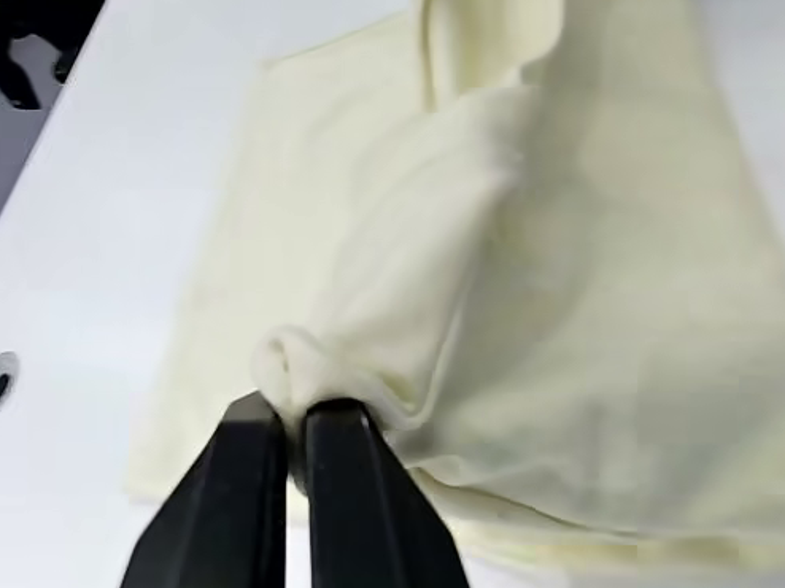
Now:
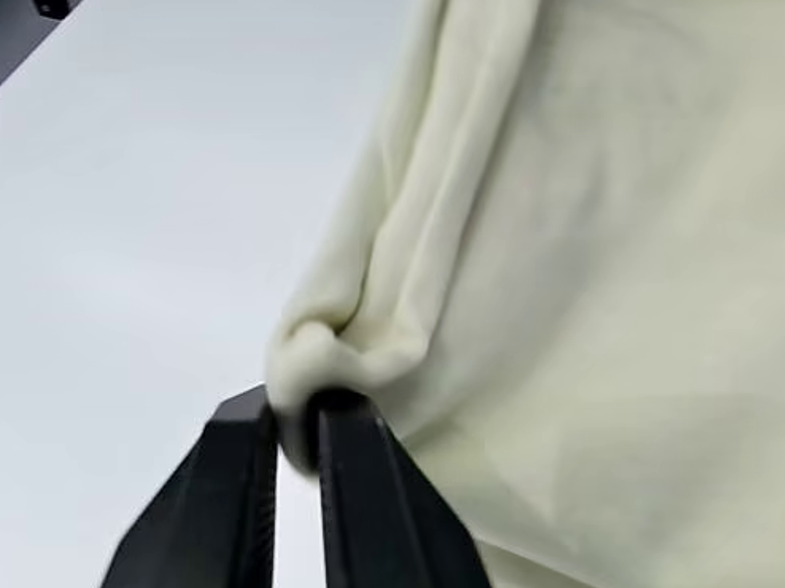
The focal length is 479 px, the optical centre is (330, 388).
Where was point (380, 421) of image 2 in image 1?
on the gripper
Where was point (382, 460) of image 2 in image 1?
on the gripper
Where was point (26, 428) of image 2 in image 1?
[107, 484]
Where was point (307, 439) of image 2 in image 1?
on the gripper
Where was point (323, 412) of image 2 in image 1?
on the gripper
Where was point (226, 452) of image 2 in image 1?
on the gripper
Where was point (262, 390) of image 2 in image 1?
on the gripper
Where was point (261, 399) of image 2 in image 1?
on the gripper
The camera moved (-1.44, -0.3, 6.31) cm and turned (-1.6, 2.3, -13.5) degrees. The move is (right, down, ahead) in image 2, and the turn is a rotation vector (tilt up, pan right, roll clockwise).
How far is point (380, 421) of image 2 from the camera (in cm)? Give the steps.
In image 1: it moves with the camera, so can't triangulate
Depth by eye ≈ 7.6 cm
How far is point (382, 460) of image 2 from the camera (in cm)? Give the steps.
In image 1: it moves with the camera, so can't triangulate
Depth by eye ≈ 6.9 cm
